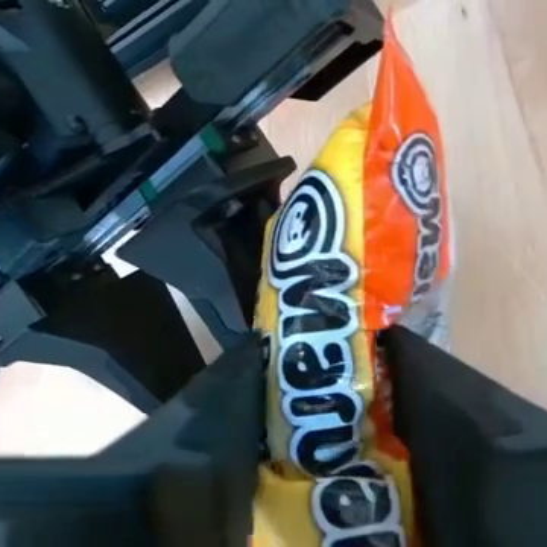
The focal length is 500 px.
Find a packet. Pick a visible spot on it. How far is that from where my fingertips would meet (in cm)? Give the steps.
Where the fingertips would meet: pixel (316, 357), depth ≈ 10.9 cm
Packet: pixel (356, 260), depth ≈ 8.8 cm
Ahead = object depth − fingertip depth = 8.8 − 10.9 = -2.1 cm
Right of the fingertips ≈ 0.5 cm
Down from the fingertips ≈ -2.1 cm
Straight-line distance = √(ahead² + right² + down²) = √((-2.1)² + 0.5² + (-2.1)²) = 3.0 cm
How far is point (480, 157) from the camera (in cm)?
15.4
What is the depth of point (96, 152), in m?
0.12
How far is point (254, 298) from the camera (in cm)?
12.7
